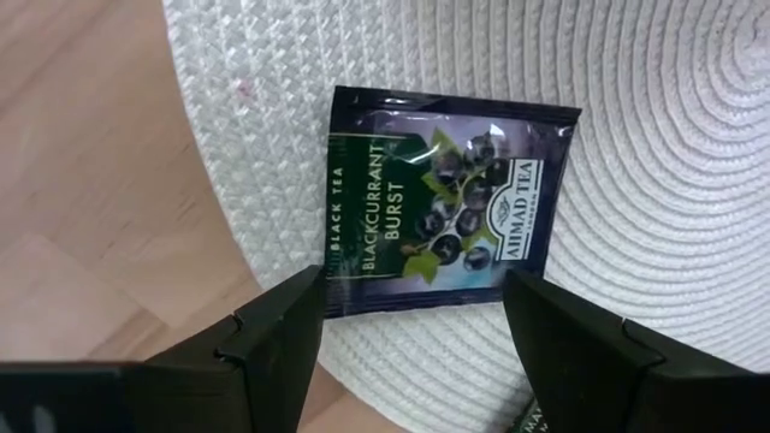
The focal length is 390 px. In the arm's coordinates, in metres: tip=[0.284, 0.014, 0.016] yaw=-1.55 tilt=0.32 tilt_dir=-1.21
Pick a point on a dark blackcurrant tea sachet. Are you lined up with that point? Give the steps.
Dark blackcurrant tea sachet: at (448, 161)
Going straight down, the gripper lands at: (415, 279)
Gap right in the image ≈ 0.009 m
Gap up in the image ≈ 0.035 m
Image right, in the arm's axes = (cos(yaw), sin(yaw)) = (cos(-1.55), sin(-1.55)) = (0.021, -1.000)
Image up, in the arm's axes = (-sin(yaw), cos(yaw)) = (1.000, 0.021)
Move = gap right × image right + gap up × image up = 0.009 × (0.021, -1.000) + 0.035 × (1.000, 0.021) = (0.035, -0.008) m
New position = tip + move = (0.284, 0.014) + (0.035, -0.008) = (0.319, 0.006) m
Distance to move = √(0.035² + (-0.008)²) = 0.036 m
Lined up (within 0.02 m)? 0.036 ≥ 0.02, so no
